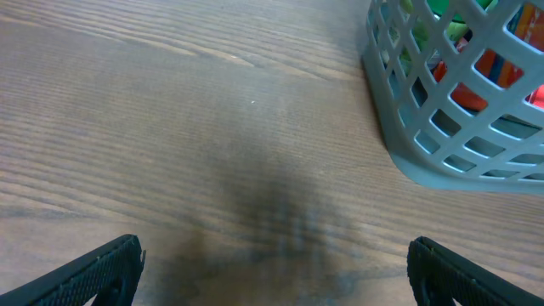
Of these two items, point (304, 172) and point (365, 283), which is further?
point (304, 172)

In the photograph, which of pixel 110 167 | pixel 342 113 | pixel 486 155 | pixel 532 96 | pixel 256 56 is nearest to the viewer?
pixel 532 96

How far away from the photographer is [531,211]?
0.786 ft

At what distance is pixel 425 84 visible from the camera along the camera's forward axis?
18.6 cm

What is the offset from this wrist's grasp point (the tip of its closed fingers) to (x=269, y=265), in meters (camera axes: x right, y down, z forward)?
(-0.003, 0.041, 0.089)

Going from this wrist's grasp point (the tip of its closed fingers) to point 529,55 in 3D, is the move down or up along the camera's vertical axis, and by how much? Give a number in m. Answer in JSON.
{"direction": "up", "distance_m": 0.078}

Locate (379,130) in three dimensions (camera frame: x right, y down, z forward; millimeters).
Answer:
(102, -23, 267)

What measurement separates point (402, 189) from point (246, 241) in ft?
0.452

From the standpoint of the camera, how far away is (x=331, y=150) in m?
0.246

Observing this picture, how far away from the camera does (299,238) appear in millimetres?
198

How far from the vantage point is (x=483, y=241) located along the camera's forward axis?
216 mm

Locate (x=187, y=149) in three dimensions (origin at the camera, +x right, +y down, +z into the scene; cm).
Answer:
(-7.1, -0.4, 22.5)

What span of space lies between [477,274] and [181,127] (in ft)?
0.721

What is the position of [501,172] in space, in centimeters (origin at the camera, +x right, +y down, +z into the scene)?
(17.3, 1.4, 20.8)

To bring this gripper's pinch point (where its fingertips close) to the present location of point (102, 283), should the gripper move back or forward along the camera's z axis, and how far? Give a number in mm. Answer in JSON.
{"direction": "back", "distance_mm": 19}

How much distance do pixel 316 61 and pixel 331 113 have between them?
0.077 metres

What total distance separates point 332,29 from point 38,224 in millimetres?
354

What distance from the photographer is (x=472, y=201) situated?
0.236m

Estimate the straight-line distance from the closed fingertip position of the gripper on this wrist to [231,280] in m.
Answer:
0.098

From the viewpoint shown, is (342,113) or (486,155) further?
(342,113)

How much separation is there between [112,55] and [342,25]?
0.904 feet

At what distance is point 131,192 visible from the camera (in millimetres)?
198

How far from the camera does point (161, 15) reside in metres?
0.317

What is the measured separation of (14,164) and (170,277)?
14.3 cm

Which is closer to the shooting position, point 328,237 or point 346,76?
point 328,237

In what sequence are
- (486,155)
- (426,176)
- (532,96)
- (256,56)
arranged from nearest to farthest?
(532,96), (486,155), (426,176), (256,56)

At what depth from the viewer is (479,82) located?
0.145 metres
